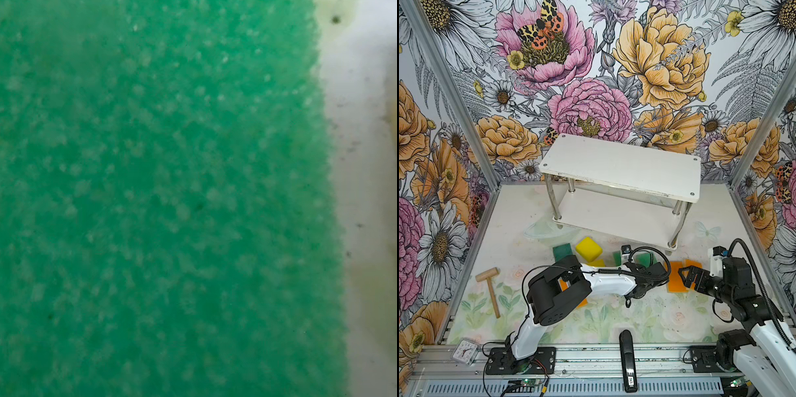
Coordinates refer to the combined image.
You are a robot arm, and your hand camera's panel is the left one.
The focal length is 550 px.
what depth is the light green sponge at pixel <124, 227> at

0.08 metres, roughly.

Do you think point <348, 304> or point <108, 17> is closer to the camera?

Point <108, 17>.

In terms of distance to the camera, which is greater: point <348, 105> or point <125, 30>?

Point <348, 105> lies farther out.

